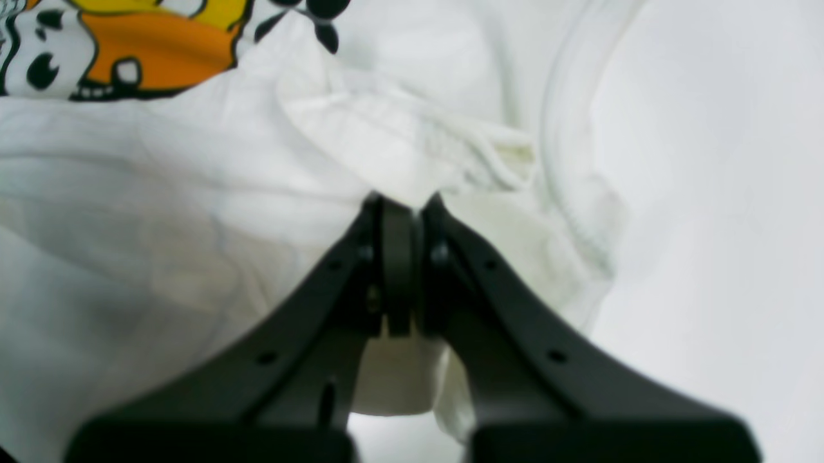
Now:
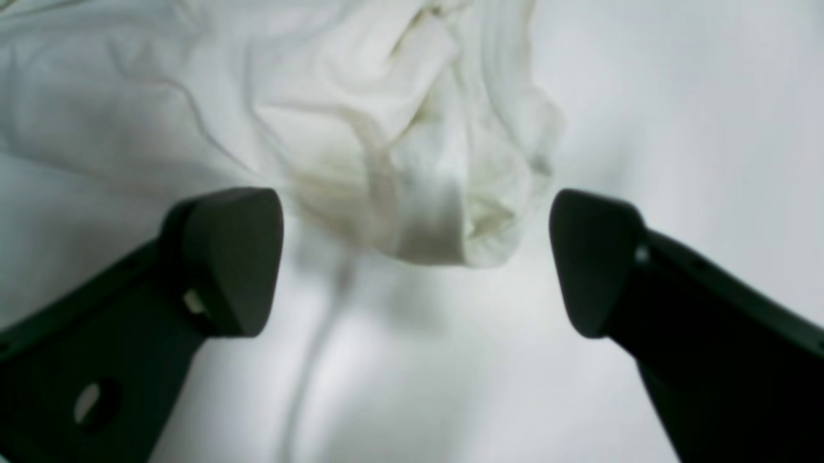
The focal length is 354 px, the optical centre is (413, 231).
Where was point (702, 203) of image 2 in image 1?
[797, 283]
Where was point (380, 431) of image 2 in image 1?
out of view
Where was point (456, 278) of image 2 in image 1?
hidden
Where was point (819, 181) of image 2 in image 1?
out of view
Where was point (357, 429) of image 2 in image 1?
out of view
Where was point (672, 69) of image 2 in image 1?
[751, 144]
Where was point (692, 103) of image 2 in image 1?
[776, 178]
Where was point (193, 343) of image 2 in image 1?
on the gripper
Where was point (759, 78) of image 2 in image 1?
out of view
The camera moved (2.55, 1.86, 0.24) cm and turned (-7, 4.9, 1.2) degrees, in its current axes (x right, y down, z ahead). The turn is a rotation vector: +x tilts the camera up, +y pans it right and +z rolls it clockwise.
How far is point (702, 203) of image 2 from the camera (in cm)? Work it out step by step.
In image 1: (797, 283)
Lens distortion: too large to triangulate
Depth ~ 22.9 cm
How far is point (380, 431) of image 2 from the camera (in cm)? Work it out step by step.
In image 1: out of view, so can't triangulate
Depth ~ 20.0 cm
